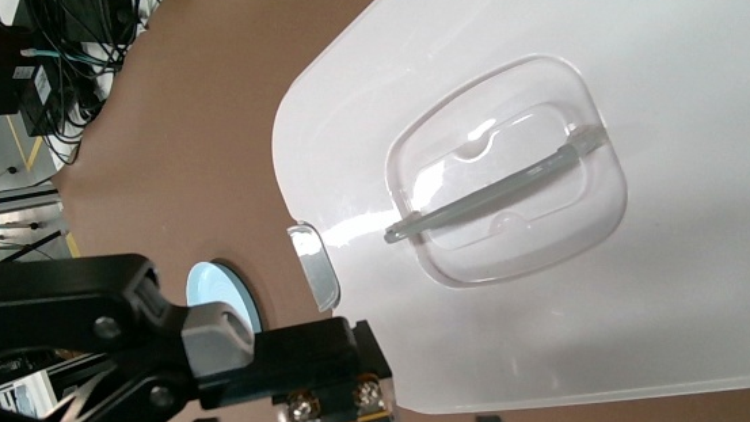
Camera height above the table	38.1 centimeters
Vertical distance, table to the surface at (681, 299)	15.0 centimeters
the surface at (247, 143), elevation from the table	0.0 centimeters
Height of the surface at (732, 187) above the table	15.1 centimeters
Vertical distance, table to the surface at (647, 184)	15.1 centimeters
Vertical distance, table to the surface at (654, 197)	15.1 centimeters
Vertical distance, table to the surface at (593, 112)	15.0 centimeters
